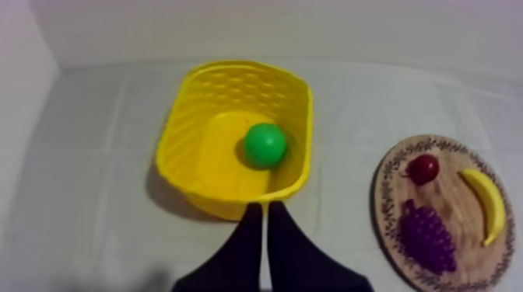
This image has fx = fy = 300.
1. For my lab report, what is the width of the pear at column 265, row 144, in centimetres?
The pear at column 265, row 144: about 6.6 cm.
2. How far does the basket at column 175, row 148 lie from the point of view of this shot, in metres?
Roughly 0.406 m from the viewpoint.
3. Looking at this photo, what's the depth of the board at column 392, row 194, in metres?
The camera is 0.466 m from the board at column 392, row 194.
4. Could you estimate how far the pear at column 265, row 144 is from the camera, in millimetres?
Roughly 451 mm from the viewpoint.
